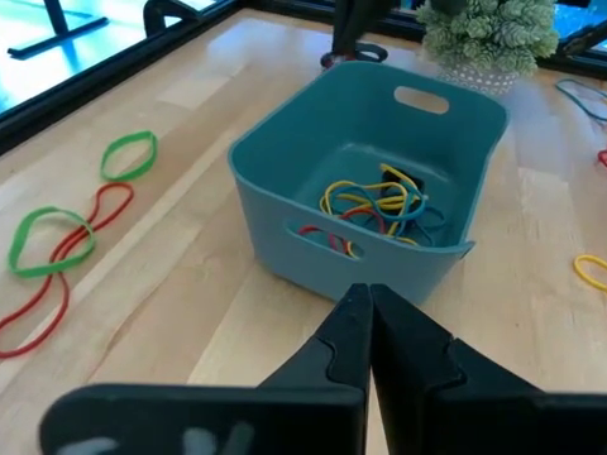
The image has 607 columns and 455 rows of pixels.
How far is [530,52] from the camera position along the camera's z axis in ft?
1.373

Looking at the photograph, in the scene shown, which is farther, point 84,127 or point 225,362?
point 84,127

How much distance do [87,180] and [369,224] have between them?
22.6 cm

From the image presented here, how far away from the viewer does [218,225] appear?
0.305 metres

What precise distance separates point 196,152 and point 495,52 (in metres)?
0.323

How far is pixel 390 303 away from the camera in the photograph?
9.0 cm

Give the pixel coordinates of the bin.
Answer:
(328, 240)

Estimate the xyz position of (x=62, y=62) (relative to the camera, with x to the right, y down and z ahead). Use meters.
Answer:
(-1.407, -0.965, 2.440)

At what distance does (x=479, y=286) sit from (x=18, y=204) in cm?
33.8

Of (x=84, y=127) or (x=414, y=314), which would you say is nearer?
(x=414, y=314)

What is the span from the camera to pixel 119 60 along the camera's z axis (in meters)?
0.462

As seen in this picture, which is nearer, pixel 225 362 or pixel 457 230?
pixel 225 362

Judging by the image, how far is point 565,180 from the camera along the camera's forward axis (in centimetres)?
38.8

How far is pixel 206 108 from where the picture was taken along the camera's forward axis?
0.432 m

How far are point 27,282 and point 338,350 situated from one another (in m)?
0.256

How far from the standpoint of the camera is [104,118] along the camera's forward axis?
400 mm

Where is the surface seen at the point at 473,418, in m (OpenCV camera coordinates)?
(0.019, 0.021, 0.045)

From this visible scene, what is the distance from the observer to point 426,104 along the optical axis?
0.351 meters
